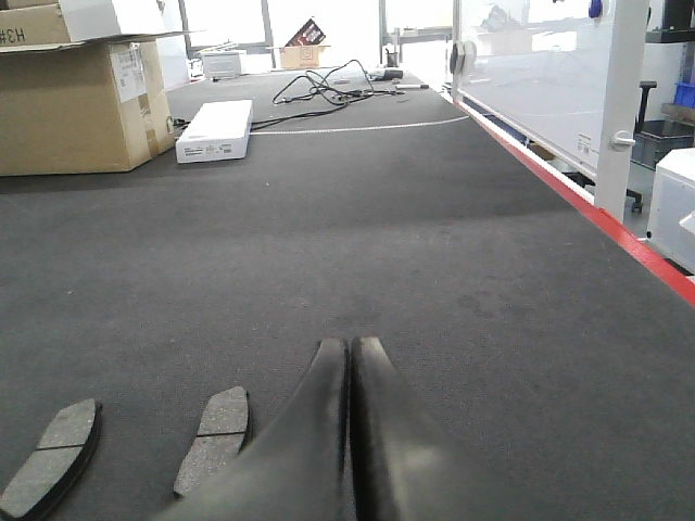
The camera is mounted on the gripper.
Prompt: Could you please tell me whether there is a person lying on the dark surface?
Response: No, there isn't.

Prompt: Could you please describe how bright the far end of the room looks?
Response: Very bright, washed out

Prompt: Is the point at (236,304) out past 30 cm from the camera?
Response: Yes.

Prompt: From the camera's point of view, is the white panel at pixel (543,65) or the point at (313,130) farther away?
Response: The point at (313,130).

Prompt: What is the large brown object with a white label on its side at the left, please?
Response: A cardboard box

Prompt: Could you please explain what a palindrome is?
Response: A palindrome is a word or phrase that reads the same forwards and backwards.

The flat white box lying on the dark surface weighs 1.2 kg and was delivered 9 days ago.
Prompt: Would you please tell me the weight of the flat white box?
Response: 1.2 kg

